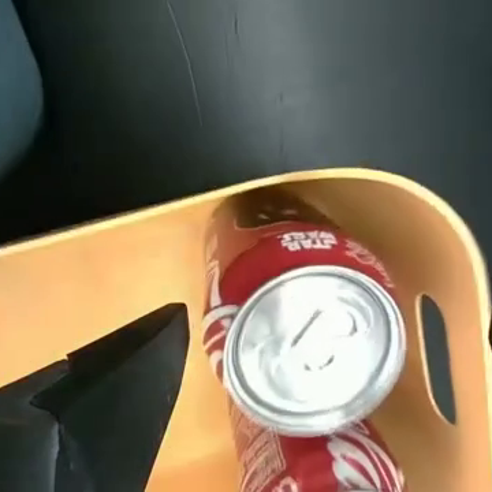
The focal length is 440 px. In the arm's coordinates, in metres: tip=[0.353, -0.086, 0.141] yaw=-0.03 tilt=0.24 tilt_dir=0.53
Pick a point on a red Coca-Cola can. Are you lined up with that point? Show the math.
Red Coca-Cola can: pixel (305, 336)
Going straight down, the gripper lands at: (324, 305)
Gap right in the image ≈ -0.006 m
Gap up in the image ≈ -0.008 m
Image right, in the arm's axes = (cos(yaw), sin(yaw)) = (cos(-0.03), sin(-0.03)) = (1.000, -0.030)
Image up, in the arm's axes = (-sin(yaw), cos(yaw)) = (0.030, 1.000)
Move = gap right × image right + gap up × image up = -0.006 × (1.000, -0.030) + (-0.008) × (0.030, 1.000) = (-0.006, -0.008) m
New position = tip + move = (0.353, -0.086) + (-0.006, -0.008) = (0.347, -0.094) m
Distance to move = √((-0.006)² + (-0.008)²) = 0.010 m
Lined up (within 0.02 m)? 0.010 < 0.02, so yes
